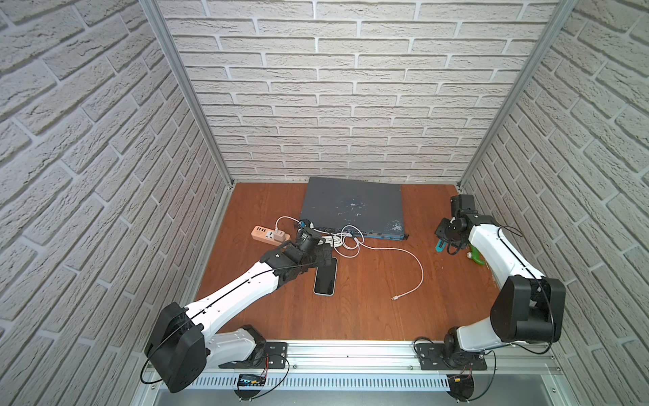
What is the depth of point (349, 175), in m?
1.245
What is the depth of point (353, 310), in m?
0.850
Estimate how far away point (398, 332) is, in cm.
80.6
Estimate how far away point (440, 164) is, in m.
1.183
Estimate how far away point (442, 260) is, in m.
0.972
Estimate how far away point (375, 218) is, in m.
1.043
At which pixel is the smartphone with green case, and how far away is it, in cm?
(325, 282), 108.5 cm
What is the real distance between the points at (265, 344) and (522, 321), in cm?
61.5
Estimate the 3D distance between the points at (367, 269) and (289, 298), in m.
0.307
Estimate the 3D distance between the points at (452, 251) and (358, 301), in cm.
44.1
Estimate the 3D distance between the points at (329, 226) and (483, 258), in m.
0.628
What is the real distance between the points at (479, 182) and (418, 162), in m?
0.295
